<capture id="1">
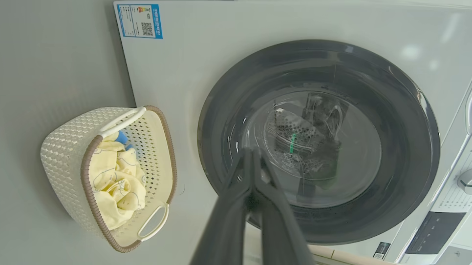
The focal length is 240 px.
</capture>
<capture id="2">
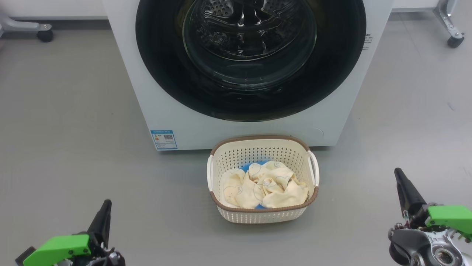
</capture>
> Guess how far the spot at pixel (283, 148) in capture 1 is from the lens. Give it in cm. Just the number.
59.8
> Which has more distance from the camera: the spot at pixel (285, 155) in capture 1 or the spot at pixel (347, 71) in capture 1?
spot at pixel (285, 155) in capture 1
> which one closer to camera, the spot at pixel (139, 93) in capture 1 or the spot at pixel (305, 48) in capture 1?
spot at pixel (305, 48) in capture 1
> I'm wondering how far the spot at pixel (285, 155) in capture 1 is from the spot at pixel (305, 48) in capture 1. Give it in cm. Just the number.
28.8
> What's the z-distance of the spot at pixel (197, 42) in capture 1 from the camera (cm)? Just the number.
46.1
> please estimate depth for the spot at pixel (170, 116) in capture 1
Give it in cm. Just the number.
56.9
